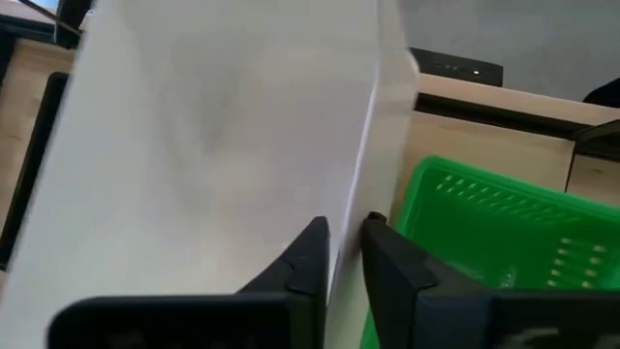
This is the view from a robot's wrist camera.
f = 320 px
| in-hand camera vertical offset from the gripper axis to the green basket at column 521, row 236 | 59 mm down |
